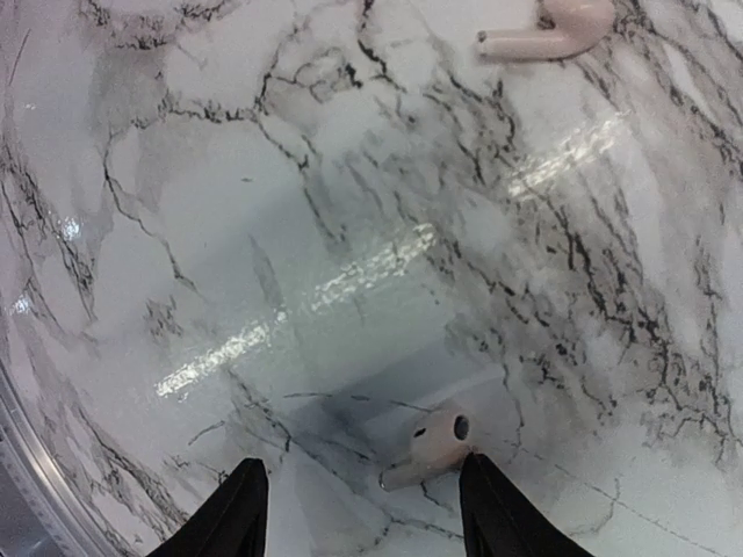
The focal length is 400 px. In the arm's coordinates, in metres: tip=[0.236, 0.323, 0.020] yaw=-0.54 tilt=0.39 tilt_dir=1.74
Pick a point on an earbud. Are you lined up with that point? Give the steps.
Earbud: pixel (442, 440)
Where the gripper would land: (374, 458)
Offset right in the picture ≈ 0.018 m
Offset up in the picture ≈ 0.011 m
Picture right, in the arm's axes = (cos(yaw), sin(yaw)) = (cos(-0.54), sin(-0.54)) = (0.858, -0.514)
Picture up, in the arm's axes = (-sin(yaw), cos(yaw)) = (0.514, 0.858)
Move = offset right × picture right + offset up × picture up = 0.018 × (0.858, -0.514) + 0.011 × (0.514, 0.858) = (0.021, 0.000) m
Goal = tip + move = (0.236, 0.323) + (0.021, 0.000) = (0.257, 0.323) m
Length of the move = √(0.021² + 0.000²) = 0.021 m
Lined up (within 0.02 m)? 0.021 ≥ 0.02, so no
